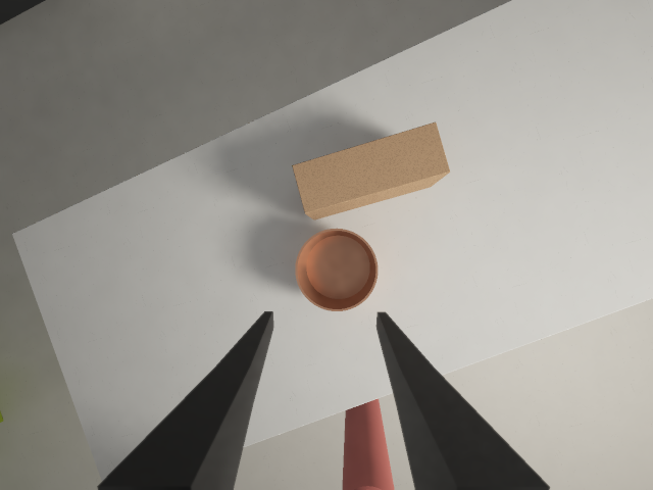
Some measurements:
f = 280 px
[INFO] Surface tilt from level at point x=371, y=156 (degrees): 0°
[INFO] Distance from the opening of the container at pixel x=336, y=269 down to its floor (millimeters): 55 millimeters
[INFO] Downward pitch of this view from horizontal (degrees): 85°
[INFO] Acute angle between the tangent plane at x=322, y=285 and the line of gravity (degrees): 90°
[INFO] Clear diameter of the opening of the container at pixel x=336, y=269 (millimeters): 115 millimeters
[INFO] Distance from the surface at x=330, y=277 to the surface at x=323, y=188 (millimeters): 157 millimeters
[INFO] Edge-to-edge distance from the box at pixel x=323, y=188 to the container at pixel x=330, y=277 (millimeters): 25 millimeters
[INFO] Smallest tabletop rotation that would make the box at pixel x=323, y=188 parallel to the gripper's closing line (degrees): 16°
